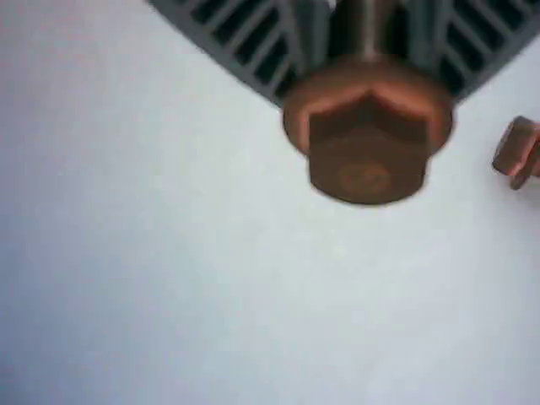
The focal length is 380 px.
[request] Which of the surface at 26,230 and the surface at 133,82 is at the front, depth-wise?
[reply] surface at 133,82
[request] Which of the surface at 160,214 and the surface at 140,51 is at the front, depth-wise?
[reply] surface at 140,51
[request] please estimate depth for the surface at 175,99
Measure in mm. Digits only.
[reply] 202
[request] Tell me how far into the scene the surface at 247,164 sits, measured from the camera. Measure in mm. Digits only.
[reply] 215
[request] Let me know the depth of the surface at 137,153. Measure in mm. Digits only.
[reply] 214
